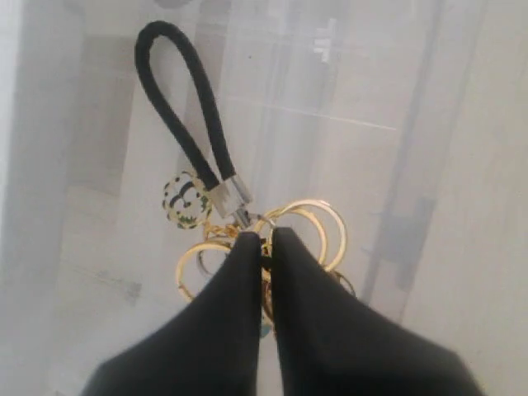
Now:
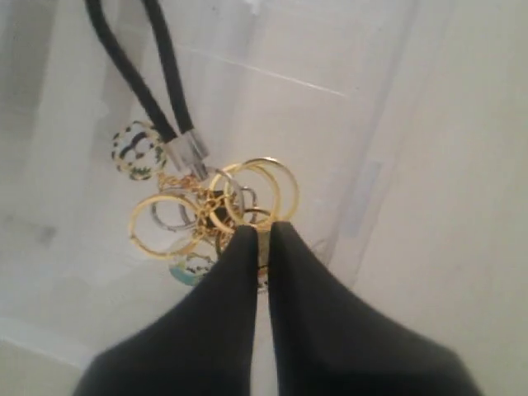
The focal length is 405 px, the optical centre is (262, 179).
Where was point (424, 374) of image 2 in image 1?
on the gripper
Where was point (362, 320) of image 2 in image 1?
on the gripper
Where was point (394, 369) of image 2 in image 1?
on the gripper
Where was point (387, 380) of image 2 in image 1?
on the gripper
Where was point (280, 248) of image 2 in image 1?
on the gripper
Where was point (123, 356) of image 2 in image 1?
on the gripper
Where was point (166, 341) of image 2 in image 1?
on the gripper
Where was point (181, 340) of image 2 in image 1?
on the gripper
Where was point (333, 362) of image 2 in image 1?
on the gripper
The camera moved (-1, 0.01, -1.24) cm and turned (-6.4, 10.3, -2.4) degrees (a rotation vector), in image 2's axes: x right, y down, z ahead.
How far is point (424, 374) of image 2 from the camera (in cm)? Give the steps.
Match in image 1: it moves with the camera, so can't triangulate
Depth by eye ≈ 5.6 cm
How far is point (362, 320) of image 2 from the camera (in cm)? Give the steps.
Match in image 1: it moves with the camera, so can't triangulate
Depth by eye ≈ 7.6 cm
